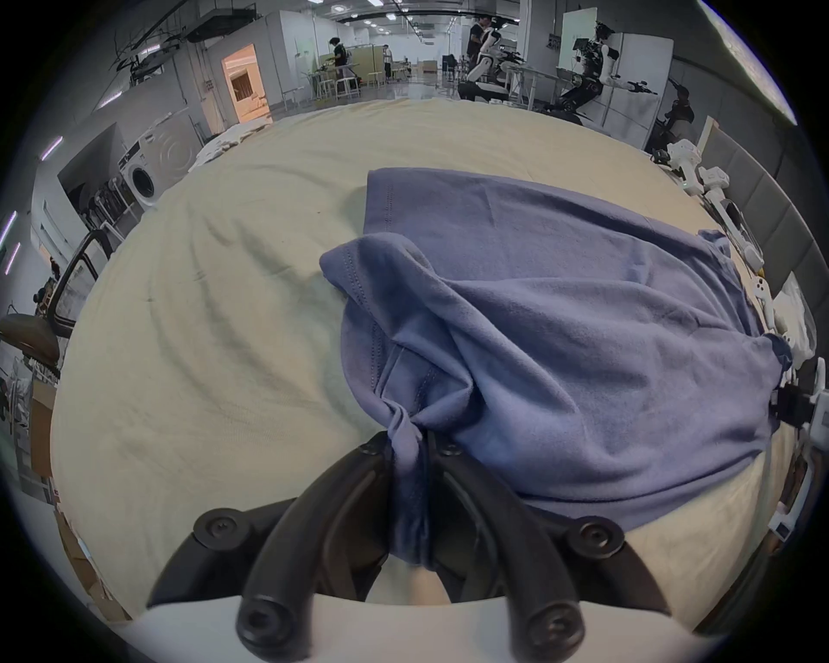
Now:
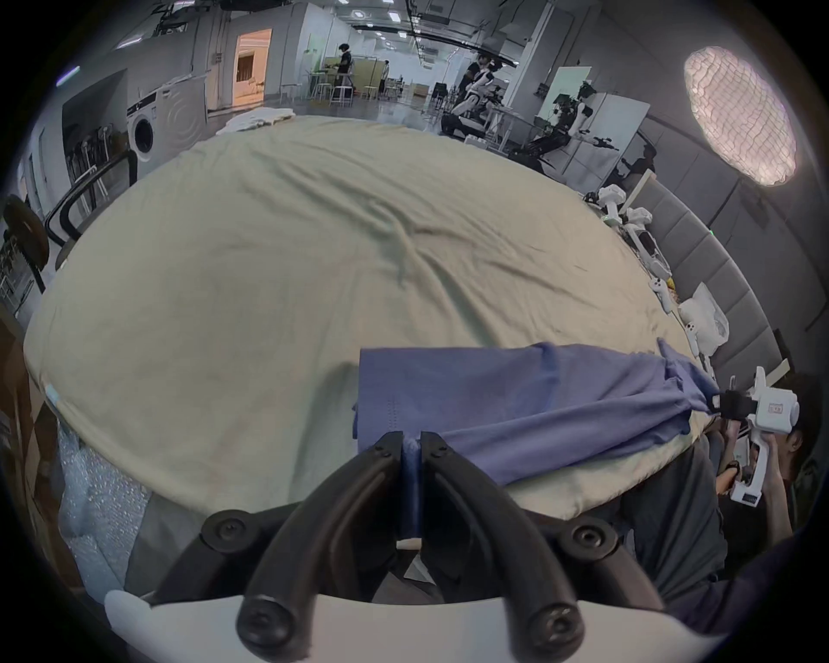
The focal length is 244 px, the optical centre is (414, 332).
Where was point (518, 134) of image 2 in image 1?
[543, 91]
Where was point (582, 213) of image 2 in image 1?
[664, 184]
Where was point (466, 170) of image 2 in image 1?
[506, 141]
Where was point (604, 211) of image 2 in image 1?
[678, 175]
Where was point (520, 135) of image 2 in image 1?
[545, 92]
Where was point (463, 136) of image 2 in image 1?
[485, 102]
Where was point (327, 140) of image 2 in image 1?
[285, 149]
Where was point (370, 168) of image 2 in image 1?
[326, 184]
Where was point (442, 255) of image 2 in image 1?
hidden
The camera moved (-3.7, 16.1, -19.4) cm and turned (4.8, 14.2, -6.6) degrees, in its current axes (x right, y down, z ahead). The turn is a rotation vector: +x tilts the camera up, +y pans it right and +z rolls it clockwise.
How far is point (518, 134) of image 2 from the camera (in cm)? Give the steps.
Same point in image 1: (543, 91)
Lens distortion: too large to triangulate
Depth ~ 303.2 cm
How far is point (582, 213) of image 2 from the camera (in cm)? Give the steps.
Same point in image 1: (664, 184)
Lens distortion: too large to triangulate
Depth ~ 68.2 cm
